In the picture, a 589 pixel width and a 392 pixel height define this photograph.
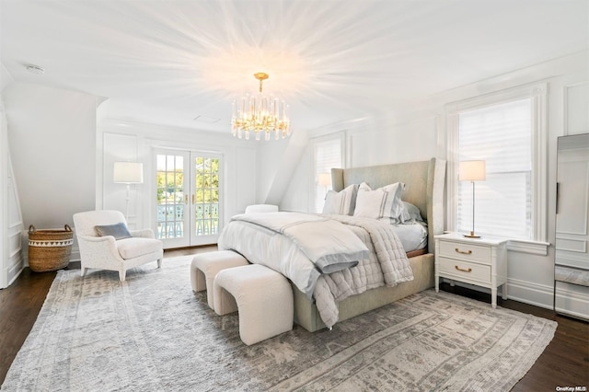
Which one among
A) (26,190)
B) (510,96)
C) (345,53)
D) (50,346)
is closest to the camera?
(50,346)

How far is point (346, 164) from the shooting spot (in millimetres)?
4996

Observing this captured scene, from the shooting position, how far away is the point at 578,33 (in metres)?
2.30

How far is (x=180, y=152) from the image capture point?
5.88 metres

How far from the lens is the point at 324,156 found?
5.56 metres

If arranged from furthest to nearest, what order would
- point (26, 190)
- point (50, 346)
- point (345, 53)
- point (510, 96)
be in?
point (26, 190), point (510, 96), point (345, 53), point (50, 346)

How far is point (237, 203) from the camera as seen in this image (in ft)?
21.7

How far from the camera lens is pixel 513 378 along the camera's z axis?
5.63 feet

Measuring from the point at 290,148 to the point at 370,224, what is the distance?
339 centimetres

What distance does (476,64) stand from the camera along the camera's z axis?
112 inches

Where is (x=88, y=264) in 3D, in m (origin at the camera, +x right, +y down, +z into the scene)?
(-2.62, 0.87, 3.58)

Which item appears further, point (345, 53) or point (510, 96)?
point (510, 96)

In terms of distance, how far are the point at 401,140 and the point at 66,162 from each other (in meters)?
4.78

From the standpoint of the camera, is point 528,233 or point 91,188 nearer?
point 528,233

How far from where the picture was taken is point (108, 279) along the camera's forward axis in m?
3.58

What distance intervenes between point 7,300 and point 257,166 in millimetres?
4797

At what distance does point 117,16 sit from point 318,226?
2190mm

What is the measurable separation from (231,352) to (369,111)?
3.80 m

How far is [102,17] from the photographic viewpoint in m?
2.03

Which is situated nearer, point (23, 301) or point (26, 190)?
point (23, 301)

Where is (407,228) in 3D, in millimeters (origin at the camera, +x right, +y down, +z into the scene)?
(1290, 374, 3221)

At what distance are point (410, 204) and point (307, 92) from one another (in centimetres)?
200

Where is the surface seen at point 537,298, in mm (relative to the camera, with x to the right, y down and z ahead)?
(2463, 1038, 2848)
